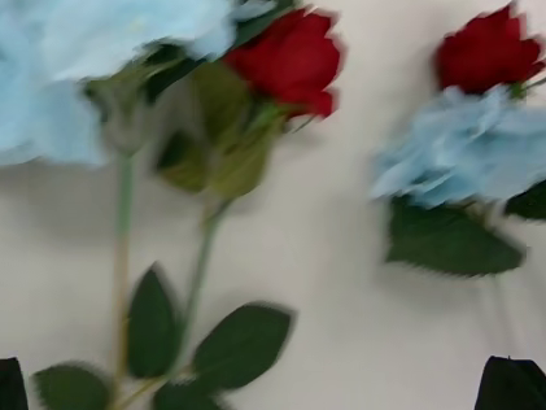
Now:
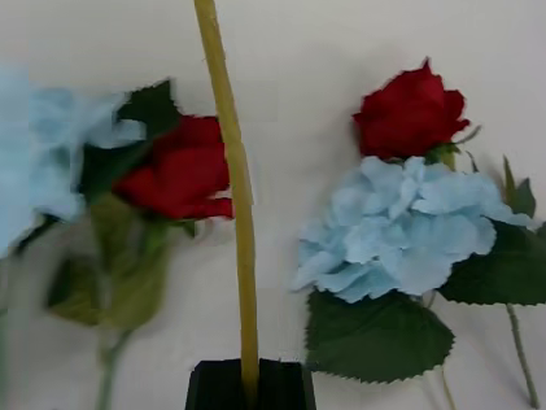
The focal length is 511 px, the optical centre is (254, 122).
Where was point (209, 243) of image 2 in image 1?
[298, 142]
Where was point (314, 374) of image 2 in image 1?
[383, 280]
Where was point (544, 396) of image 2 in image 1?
out of view
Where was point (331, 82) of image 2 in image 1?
[415, 19]
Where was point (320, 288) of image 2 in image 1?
[400, 194]
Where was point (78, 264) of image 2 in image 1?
[186, 136]
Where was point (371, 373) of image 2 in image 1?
[449, 268]
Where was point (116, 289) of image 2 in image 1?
[222, 160]
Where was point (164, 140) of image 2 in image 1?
[281, 26]
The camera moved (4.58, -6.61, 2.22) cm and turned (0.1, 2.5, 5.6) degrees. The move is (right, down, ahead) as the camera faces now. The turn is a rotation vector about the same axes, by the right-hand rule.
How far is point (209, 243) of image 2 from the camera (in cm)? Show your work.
Match in image 1: (298, 142)
Lens distortion: small
With the camera's turn undone = (298, 142) rotated by (-0.1, -2.5, -5.6) degrees = (277, 140)
Disparity in y = 140 - 243 = -103 px
Pixels from centre = 140 - 122 = 18 px
Depth = (focal length · move down - pixels from centre · move ahead) / disparity = (511 · (-6.61) - 18 · 2.22) / (-103) = (-3377.71 - 39.96) / (-103) = -3417.67 / (-103) = 33.2 cm
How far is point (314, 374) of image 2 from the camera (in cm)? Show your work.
Match in image 1: (383, 280)
Lens distortion: small
With the camera's turn undone = (383, 280) rotated by (-0.1, -2.5, -5.6) degrees = (374, 267)
Disparity in y = 267 - 374 = -107 px
Pixels from centre = 267 - 122 = 145 px
Depth = (focal length · move down - pixels from centre · move ahead) / disparity = (511 · (-6.61) - 145 · 2.22) / (-107) = (-3377.71 - 321.9) / (-107) = -3699.61 / (-107) = 34.6 cm
